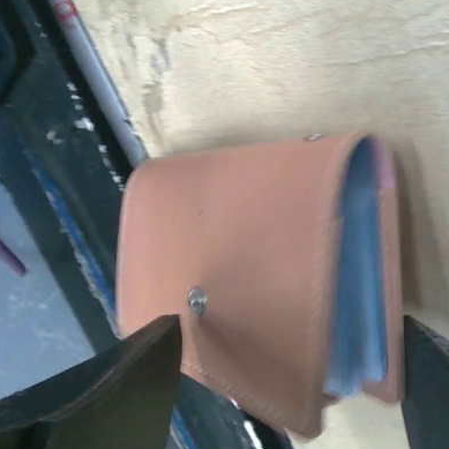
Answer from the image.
Question: Please work out how wide the card holder at (257,252) is.
Answer: 7.9 cm.

Question: I'd like the distance from the camera to the card holder at (257,252).
Answer: 13.9 cm.

